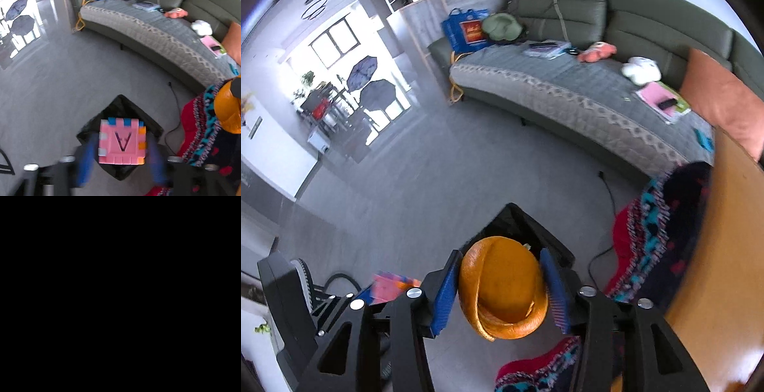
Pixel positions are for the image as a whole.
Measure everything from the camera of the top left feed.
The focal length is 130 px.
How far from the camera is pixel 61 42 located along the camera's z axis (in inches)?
51.13

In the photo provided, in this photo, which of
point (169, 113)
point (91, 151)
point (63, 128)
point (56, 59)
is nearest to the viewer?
point (91, 151)

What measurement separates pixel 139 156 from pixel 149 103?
85.3 cm

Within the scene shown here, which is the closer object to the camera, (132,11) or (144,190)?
(144,190)

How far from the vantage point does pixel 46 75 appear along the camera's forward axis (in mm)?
1041

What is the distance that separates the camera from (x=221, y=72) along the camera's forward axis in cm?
57.0

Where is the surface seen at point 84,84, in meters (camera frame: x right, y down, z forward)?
(-0.292, -0.113, 0.991)

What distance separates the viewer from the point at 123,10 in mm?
837

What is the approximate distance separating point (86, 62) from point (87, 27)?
45.7cm

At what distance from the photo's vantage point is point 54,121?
32.33 inches

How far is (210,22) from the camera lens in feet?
2.45

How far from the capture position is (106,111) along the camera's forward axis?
2.174 ft

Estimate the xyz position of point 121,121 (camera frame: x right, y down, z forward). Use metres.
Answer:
(0.001, 0.020, 0.104)

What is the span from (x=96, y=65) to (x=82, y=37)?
545 millimetres

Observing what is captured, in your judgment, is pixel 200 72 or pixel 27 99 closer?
pixel 200 72

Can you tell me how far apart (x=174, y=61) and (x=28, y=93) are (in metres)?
1.24

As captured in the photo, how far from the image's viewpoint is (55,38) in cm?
137.3

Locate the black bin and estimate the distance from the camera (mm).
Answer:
(121,108), 682 mm
